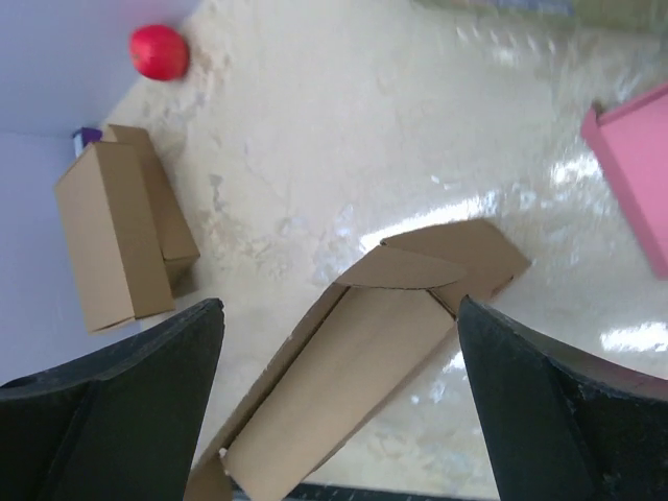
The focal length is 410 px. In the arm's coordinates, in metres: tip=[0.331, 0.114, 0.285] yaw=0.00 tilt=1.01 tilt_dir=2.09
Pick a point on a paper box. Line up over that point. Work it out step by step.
Paper box: at (367, 336)
Going straight down, the gripper lands at: (473, 277)
Error right in the image ~ -0.047 m
Error up in the image ~ -0.035 m
Image right, in the arm's axes = (cos(yaw), sin(yaw)) = (cos(0.00), sin(0.00)) = (1.000, 0.000)
Image up, in the arm's axes = (-sin(yaw), cos(yaw)) = (0.000, 1.000)
Move = error right * image right + error up * image up = -0.047 * (1.000, 0.000) + (-0.035) * (0.000, 1.000) = (-0.047, -0.035) m
Target = tip + move = (0.331, 0.114) + (-0.047, -0.035) = (0.284, 0.079) m
Distance to move = sqrt((-0.047)**2 + (-0.035)**2) = 0.059 m
Lined up before the move (within 0.02 m)? 0.059 >= 0.02, so no
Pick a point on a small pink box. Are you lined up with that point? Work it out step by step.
Small pink box: at (627, 136)
Going straight down, the gripper lands at: (473, 277)
Error right in the image ~ 0.072 m
Error up in the image ~ 0.096 m
Image right, in the arm's axes = (cos(yaw), sin(yaw)) = (cos(0.00), sin(0.00)) = (1.000, 0.000)
Image up, in the arm's axes = (-sin(yaw), cos(yaw)) = (0.000, 1.000)
Move = error right * image right + error up * image up = 0.072 * (1.000, 0.000) + 0.096 * (0.000, 1.000) = (0.072, 0.096) m
Target = tip + move = (0.331, 0.114) + (0.072, 0.096) = (0.403, 0.210) m
Distance to move = sqrt(0.072**2 + 0.096**2) = 0.120 m
Lined up (within 0.02 m)? 0.120 >= 0.02, so no
